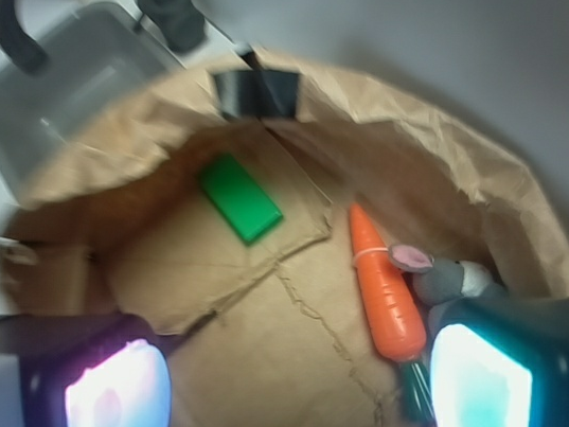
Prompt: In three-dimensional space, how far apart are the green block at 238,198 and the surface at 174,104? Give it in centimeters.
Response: 9.1 centimetres.

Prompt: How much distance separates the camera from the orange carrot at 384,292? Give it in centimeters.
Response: 19.6 centimetres.

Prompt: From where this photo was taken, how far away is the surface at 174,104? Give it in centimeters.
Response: 14.7 centimetres.

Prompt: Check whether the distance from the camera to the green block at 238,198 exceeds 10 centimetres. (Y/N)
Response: Y.

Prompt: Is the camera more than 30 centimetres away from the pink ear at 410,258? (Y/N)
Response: N.

